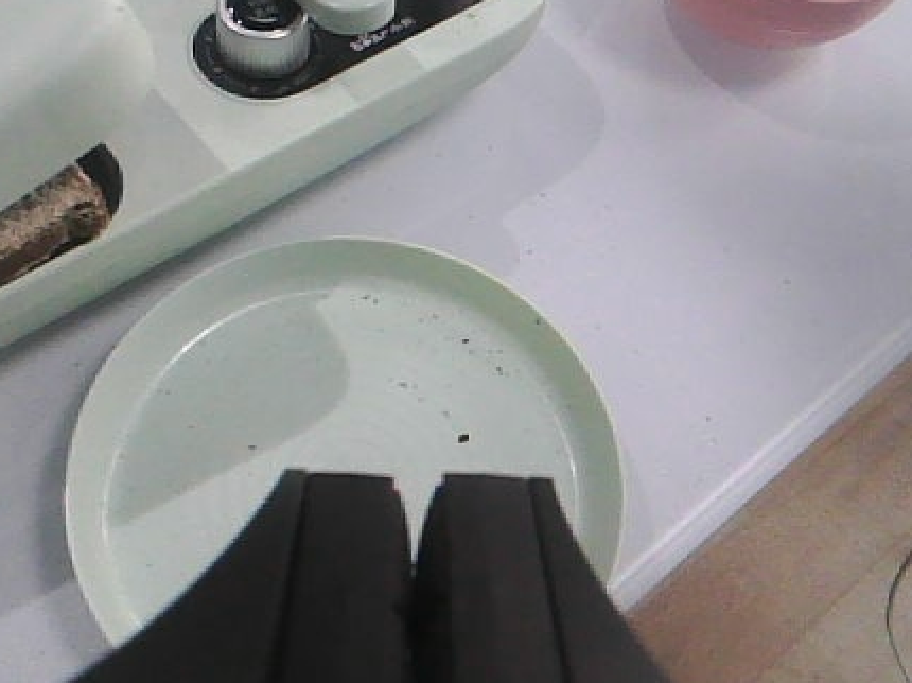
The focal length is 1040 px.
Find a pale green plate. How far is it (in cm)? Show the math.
Position in the image: (321, 355)
Edge pixels: (71, 459), (597, 393)
Apparent span = sqrt((597 - 71)**2 + (459 - 393)**2) = 530 px
Real span ~ 18.2 cm
Depth = focal length * real span / apparent span = 1040 * 18.2 / 530 = 35.7 cm
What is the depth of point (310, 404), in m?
0.375
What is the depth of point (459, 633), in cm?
8.6
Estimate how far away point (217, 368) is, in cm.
37.7
